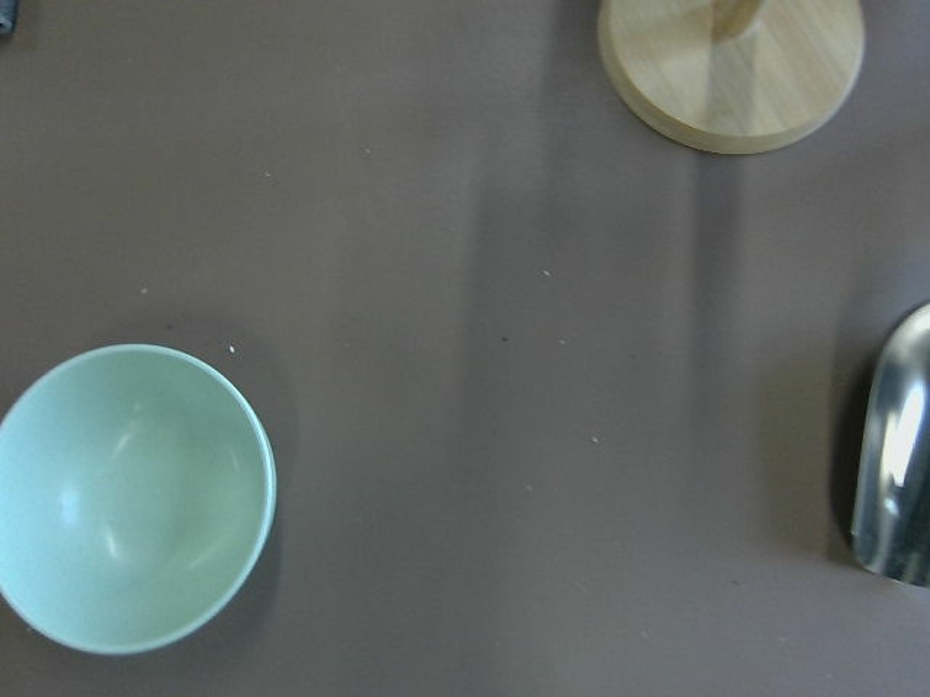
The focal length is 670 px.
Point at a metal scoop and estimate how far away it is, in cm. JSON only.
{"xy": [895, 450], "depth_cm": 32.1}
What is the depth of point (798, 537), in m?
0.339
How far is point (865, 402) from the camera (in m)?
0.351
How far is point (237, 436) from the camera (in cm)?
33.2
